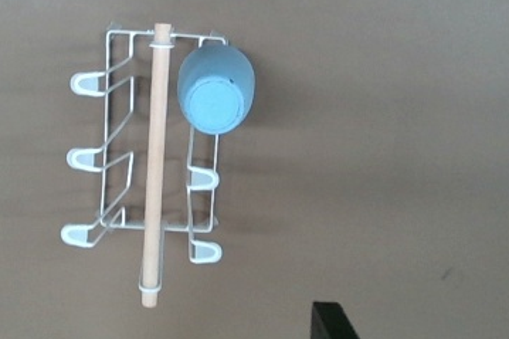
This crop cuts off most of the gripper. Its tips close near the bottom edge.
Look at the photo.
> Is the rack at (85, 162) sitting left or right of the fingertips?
Hmm, left.
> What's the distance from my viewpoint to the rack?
It's 19.3 in away.
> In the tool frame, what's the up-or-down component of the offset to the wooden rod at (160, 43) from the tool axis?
Estimate: 4.1 in up.
